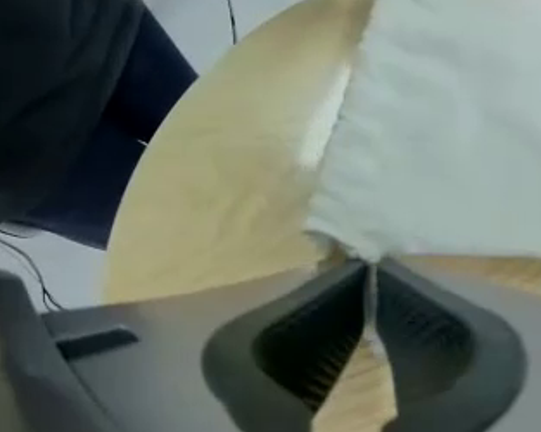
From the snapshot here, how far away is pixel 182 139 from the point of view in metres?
0.189

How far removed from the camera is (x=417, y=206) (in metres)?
0.107

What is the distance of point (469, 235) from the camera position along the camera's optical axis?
3.81 inches

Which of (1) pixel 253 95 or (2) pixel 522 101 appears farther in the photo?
(1) pixel 253 95

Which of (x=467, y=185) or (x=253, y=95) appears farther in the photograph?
(x=253, y=95)

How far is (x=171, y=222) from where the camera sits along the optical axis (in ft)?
0.565

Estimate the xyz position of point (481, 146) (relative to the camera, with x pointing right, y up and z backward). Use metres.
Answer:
(0.102, 0.029, -0.097)

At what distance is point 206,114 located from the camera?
18.9 centimetres

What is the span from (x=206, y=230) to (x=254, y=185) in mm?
38

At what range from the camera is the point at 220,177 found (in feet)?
0.546

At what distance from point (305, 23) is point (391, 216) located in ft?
0.605

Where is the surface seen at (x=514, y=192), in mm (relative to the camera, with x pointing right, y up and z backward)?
(113, 3, -89)

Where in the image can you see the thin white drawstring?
[369, 282]

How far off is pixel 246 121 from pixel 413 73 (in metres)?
0.113

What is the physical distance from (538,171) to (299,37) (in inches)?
7.88

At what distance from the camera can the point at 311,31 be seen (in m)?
0.179

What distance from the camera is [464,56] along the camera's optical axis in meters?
0.101

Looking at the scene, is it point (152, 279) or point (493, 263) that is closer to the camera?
point (493, 263)
